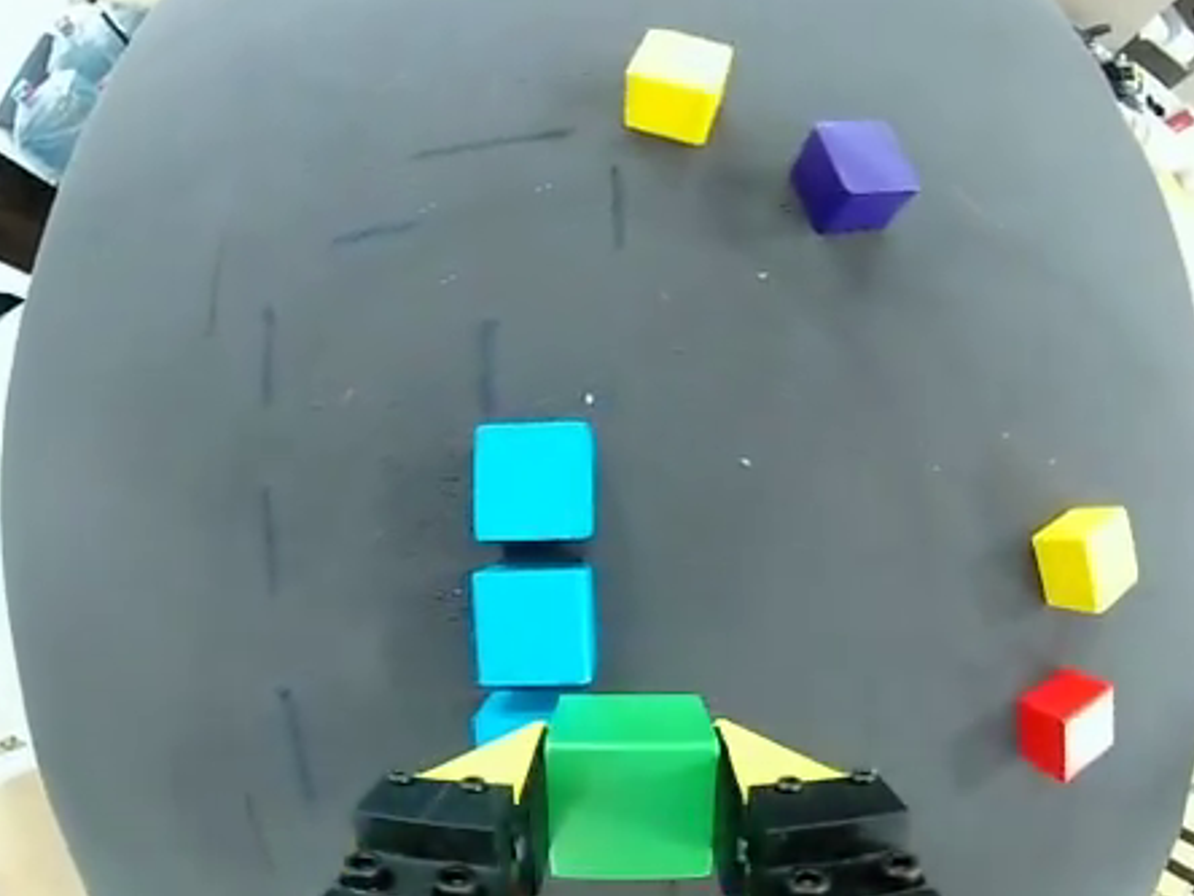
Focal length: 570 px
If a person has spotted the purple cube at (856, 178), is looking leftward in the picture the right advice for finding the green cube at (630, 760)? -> yes
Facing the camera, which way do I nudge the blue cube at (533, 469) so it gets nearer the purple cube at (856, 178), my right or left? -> left
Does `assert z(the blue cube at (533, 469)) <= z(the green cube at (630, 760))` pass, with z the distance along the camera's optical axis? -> no
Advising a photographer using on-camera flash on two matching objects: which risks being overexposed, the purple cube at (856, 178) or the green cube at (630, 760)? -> the green cube
